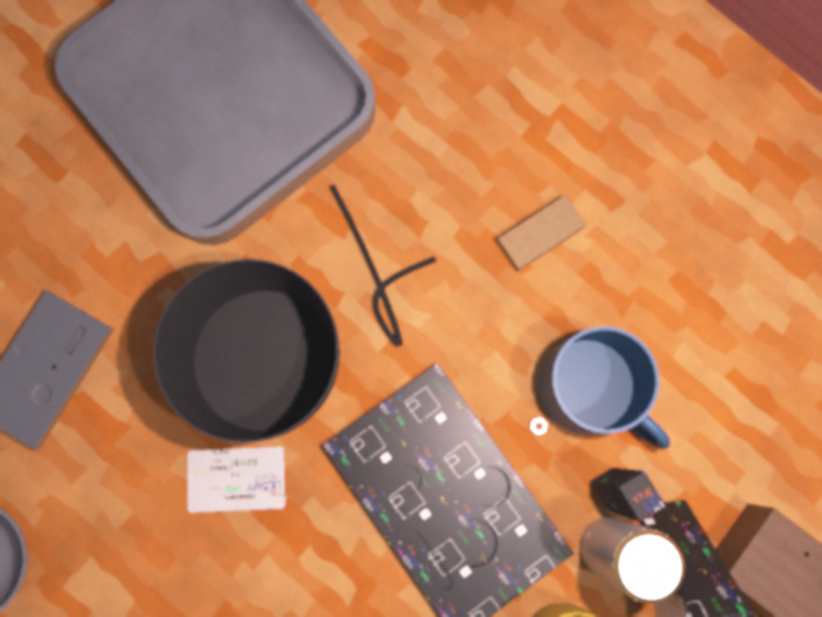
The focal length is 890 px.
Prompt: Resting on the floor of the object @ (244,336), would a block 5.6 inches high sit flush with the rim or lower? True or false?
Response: false

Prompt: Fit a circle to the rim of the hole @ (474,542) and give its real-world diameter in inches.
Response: around 1.6 inches

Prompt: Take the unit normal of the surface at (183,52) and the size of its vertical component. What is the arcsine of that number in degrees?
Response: around 90 deg

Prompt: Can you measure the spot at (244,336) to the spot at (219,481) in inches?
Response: around 5.2 inches

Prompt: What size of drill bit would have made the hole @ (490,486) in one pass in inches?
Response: around 1.4 inches

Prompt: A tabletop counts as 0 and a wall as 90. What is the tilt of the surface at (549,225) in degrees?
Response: around 0 deg

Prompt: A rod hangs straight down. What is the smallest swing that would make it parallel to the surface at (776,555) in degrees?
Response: around 90 deg

